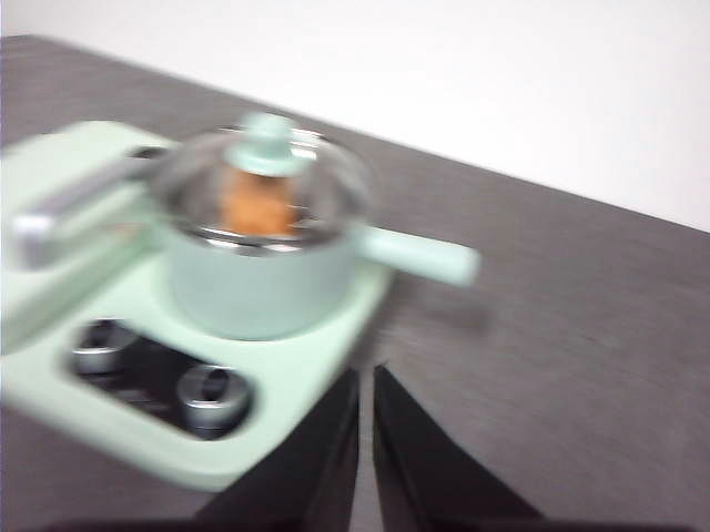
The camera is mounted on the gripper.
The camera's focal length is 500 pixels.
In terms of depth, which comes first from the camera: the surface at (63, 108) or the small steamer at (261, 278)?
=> The small steamer at (261, 278)
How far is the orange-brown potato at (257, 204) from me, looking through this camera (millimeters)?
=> 349mm
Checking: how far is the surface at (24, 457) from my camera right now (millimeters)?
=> 325mm
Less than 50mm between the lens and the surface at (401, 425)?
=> No
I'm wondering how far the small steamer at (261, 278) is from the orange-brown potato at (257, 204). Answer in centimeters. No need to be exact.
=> 6cm
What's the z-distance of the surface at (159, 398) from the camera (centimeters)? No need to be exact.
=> 31cm
